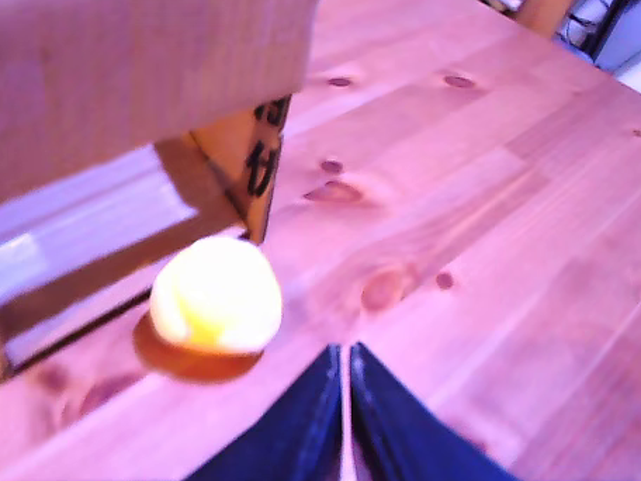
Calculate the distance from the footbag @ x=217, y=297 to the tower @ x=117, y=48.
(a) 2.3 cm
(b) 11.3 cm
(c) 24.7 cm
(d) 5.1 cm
b
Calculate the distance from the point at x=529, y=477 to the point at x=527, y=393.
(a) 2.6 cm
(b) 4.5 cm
b
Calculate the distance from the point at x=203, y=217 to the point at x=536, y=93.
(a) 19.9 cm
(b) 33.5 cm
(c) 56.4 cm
b
